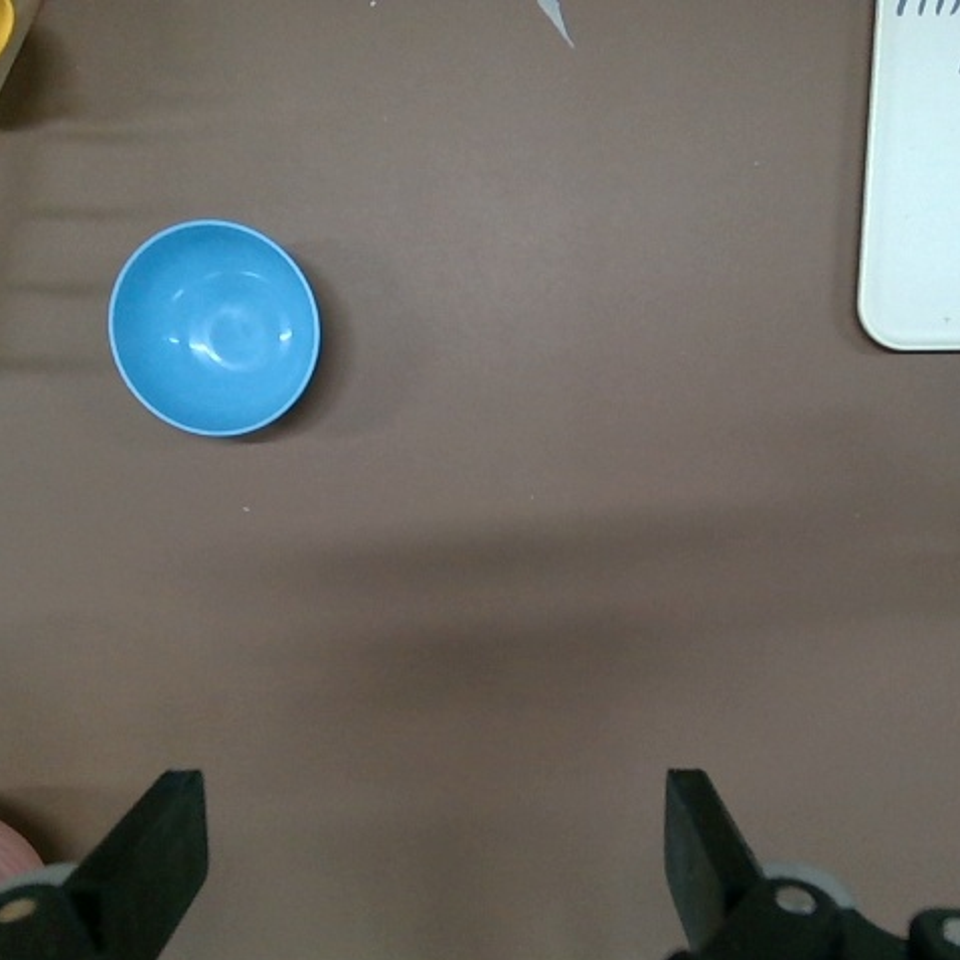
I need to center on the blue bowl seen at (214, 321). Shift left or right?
left

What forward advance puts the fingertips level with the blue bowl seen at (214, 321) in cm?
approx. 37.5 cm

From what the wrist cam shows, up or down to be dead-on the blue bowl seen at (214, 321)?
up

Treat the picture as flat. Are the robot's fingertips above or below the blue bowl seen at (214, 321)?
below

